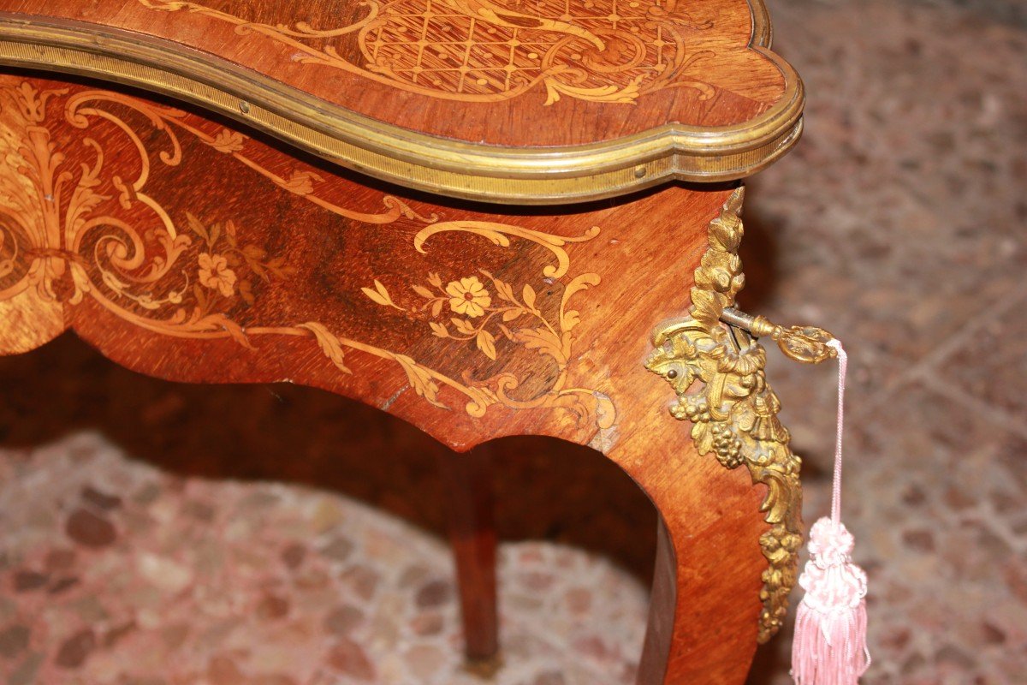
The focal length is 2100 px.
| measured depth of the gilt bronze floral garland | 89 cm |
